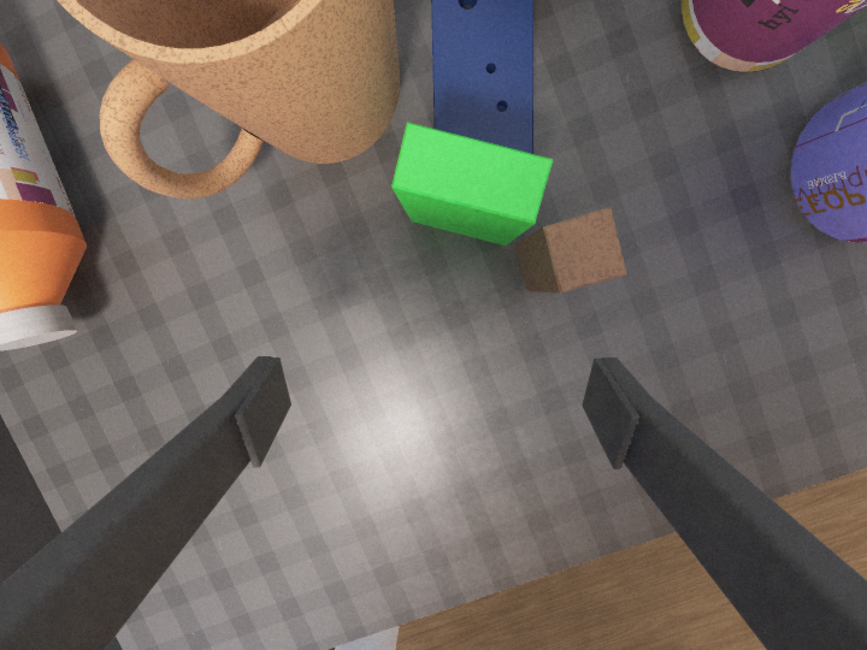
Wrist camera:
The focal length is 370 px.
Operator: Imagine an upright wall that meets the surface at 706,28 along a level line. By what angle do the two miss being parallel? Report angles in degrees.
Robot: 0
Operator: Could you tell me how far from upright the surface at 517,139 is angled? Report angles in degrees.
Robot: 90
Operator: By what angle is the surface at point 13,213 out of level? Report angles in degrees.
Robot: 67
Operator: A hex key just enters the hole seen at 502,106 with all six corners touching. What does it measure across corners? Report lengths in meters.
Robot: 0.005
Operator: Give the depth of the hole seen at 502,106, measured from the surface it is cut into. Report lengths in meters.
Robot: 0.005
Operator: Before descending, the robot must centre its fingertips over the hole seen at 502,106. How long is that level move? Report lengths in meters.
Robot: 0.125
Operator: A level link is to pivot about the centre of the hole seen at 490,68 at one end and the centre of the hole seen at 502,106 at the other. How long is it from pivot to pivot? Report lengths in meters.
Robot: 0.018
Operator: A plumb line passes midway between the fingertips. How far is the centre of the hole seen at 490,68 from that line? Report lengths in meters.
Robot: 0.141
